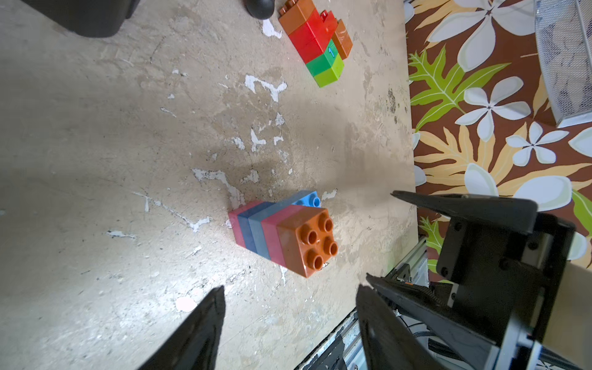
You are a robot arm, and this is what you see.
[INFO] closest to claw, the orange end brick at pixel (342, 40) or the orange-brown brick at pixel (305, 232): the orange-brown brick
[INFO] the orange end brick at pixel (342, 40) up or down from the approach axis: up
